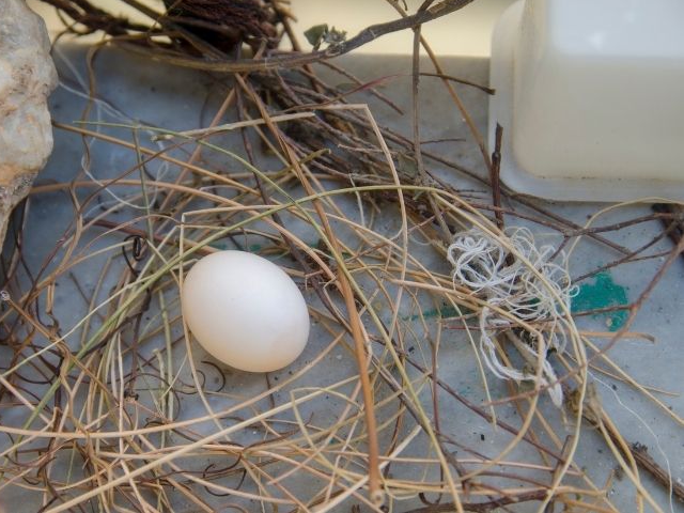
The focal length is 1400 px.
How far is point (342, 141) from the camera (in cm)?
40.1
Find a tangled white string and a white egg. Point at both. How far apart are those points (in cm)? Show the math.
Tangled white string: pixel (516, 296), depth ≈ 37.1 cm
White egg: pixel (245, 311), depth ≈ 35.2 cm
Difference across the image ≈ 7.2 cm
Depth difference = 37.1 - 35.2 = 1.9 cm
Total distance = √(difference across the image² + depth difference²) = √(7.2² + 1.9²) = 7.4 cm
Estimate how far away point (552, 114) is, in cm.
37.8
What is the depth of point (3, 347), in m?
0.393
